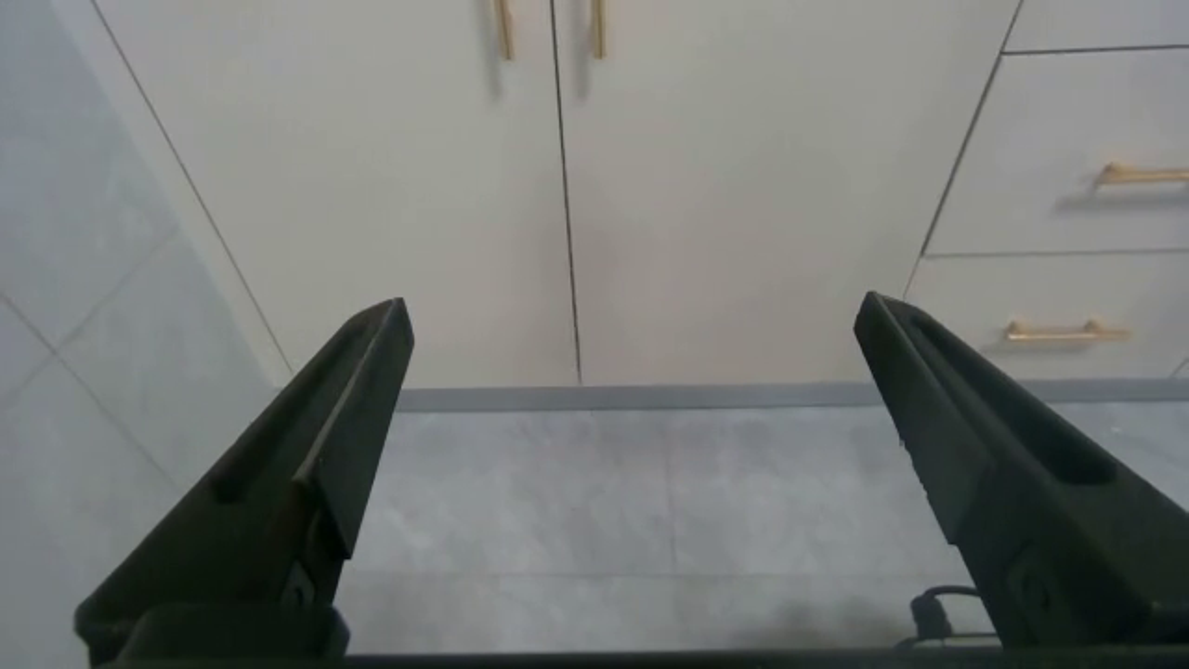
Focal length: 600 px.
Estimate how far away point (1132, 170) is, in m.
0.626
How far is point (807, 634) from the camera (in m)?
0.701
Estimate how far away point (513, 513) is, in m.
0.835
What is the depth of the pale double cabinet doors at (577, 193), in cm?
65.5
